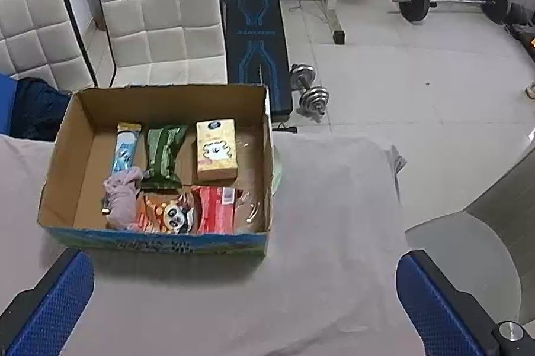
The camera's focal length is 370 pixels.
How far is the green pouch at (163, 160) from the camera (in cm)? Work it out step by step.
True span: about 10.5 cm
Edge pixels: (160, 190), (167, 126)
Apparent span = sqrt((167 - 160)^2 + (190 - 126)^2) = 64 px
Distance = focal length * true span / apparent span = 370 * 10.5 / 64 = 60.7 cm
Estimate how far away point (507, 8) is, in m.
1.880
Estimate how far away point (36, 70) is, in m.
1.020
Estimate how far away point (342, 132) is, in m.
1.484
